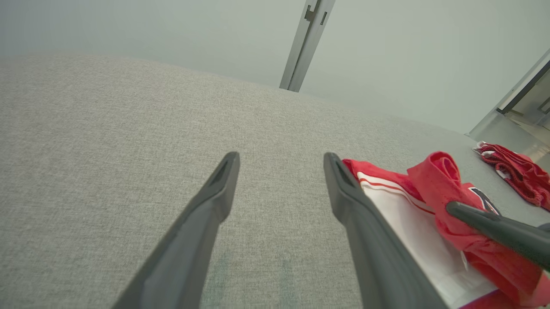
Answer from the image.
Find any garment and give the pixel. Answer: (431, 180)
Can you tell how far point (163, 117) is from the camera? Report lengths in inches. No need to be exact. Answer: 10 inches.
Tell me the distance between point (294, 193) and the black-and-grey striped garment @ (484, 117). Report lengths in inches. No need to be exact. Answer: No black-and-grey striped garment in view.
